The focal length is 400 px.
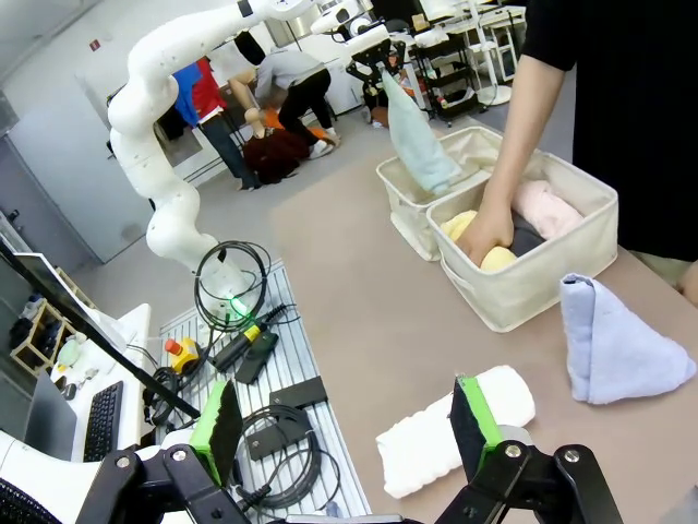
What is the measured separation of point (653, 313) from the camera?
1.630 ft

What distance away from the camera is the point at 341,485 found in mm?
666

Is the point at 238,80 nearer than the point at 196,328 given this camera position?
No

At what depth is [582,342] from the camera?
0.421 meters

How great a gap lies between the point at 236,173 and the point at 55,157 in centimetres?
222.6

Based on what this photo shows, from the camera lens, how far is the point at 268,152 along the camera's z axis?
11.407 feet

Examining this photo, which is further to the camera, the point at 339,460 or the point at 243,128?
the point at 243,128

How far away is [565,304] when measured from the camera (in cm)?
41.3

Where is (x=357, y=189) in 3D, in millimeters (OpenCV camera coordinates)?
(21, -230, 1101)

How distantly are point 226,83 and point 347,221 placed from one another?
10.465ft

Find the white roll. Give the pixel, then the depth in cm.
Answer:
(423,445), 45.8 cm

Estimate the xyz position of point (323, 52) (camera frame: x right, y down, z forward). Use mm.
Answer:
(-297, -2463, 4000)

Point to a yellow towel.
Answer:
[496,259]

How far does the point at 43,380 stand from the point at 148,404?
1.094ft

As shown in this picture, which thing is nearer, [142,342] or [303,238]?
[303,238]

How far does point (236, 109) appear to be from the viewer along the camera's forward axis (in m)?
3.548

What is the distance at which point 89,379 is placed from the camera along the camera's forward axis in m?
1.088

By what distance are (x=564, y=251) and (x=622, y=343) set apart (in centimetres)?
17.9

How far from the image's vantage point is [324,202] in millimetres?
1122
